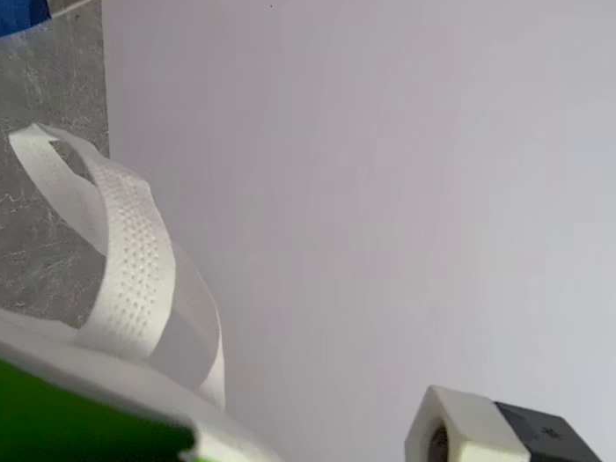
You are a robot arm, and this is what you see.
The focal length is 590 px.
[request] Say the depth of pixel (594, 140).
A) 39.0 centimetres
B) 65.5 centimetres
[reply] B
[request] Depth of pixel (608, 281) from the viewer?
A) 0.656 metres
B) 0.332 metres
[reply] A
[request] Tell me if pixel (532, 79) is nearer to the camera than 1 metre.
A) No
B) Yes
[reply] B
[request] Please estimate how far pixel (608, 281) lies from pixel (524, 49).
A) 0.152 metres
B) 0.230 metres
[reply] B
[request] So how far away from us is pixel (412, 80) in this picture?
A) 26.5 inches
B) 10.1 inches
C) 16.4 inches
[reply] A
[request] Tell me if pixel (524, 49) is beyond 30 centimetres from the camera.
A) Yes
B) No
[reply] A
